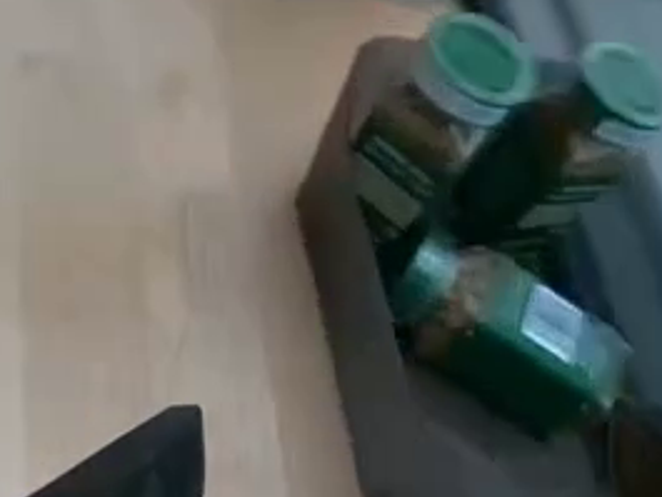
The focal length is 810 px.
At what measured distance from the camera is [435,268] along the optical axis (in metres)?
0.330

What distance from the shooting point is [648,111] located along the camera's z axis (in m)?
0.326

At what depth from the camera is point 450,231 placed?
1.157 ft

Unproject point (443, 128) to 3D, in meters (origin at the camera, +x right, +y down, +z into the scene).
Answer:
(0.043, -0.045, 0.311)

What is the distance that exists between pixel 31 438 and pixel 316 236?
0.145m

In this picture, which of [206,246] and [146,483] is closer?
[146,483]

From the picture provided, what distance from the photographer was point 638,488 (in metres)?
0.092

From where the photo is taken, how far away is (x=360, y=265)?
31.4 cm

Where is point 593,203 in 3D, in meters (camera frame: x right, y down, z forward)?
(0.124, -0.021, 0.386)

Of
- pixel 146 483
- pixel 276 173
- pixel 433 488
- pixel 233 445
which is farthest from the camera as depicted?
pixel 276 173

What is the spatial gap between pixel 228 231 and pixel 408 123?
92mm

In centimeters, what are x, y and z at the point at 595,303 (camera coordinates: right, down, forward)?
(12.5, 2.6, 38.2)

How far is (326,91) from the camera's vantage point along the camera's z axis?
1.378ft

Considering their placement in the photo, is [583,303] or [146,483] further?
[583,303]

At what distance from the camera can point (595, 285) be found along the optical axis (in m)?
0.382

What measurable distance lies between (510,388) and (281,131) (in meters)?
0.163

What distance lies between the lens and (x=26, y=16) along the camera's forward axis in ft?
1.195

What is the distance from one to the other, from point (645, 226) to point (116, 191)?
0.228 metres

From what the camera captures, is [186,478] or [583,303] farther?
[583,303]

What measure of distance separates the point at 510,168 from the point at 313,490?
0.158m

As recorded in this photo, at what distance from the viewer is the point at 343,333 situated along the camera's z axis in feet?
1.079

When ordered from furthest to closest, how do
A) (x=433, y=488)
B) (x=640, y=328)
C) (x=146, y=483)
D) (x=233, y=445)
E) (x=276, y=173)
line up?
(x=276, y=173), (x=640, y=328), (x=233, y=445), (x=433, y=488), (x=146, y=483)

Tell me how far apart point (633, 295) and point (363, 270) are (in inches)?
5.19
